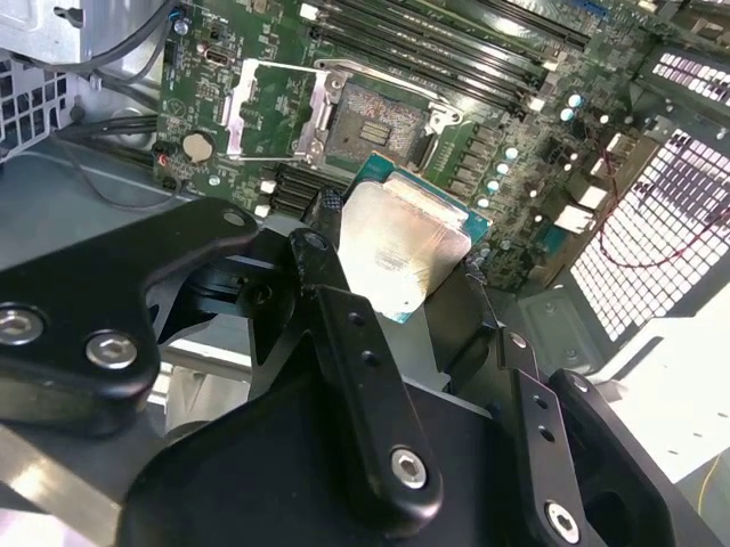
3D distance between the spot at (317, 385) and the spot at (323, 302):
0.6 in
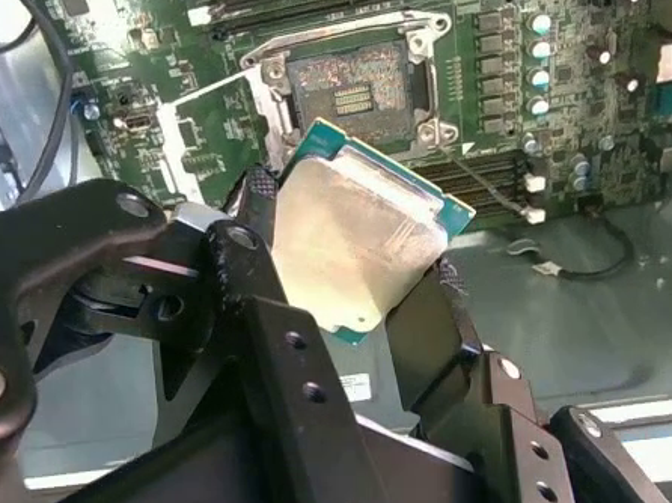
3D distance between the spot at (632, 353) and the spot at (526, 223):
4.2 in
